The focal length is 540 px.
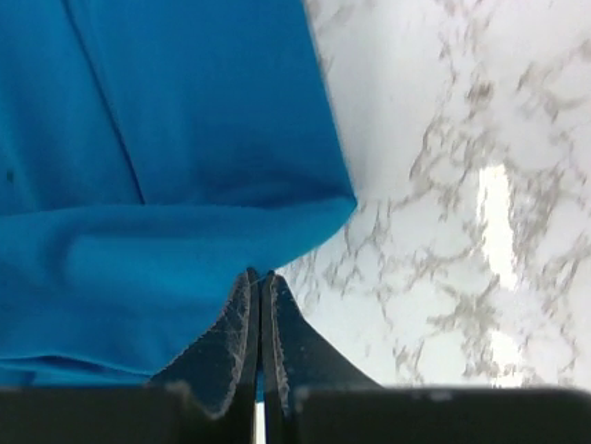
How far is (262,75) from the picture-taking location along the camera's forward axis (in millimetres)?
283

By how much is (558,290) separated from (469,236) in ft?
0.166

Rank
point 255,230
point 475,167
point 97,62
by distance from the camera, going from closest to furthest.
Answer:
1. point 255,230
2. point 475,167
3. point 97,62

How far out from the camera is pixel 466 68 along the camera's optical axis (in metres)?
0.266

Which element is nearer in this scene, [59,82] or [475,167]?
[475,167]

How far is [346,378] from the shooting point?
3.17 inches

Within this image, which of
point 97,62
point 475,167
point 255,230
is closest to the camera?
point 255,230

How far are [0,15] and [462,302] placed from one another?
0.312 meters

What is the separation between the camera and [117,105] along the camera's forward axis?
30.2cm

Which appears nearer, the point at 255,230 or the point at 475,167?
the point at 255,230

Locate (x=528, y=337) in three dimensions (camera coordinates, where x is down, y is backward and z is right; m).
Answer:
(0.059, -0.280, 0.119)

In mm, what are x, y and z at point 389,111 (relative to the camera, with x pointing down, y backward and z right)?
(-57, -277, 48)

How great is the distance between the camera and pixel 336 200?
28.1 cm

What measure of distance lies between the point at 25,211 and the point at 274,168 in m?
0.164

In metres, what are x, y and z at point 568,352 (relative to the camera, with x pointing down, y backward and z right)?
(0.066, -0.278, 0.137)

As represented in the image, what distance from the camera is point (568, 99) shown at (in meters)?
0.259

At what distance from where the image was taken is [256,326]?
0.352 feet

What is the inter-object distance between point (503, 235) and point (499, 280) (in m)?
0.024

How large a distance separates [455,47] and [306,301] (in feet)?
0.501

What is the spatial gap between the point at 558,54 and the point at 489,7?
0.039 m

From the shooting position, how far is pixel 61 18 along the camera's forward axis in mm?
302

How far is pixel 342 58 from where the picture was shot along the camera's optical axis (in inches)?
10.93
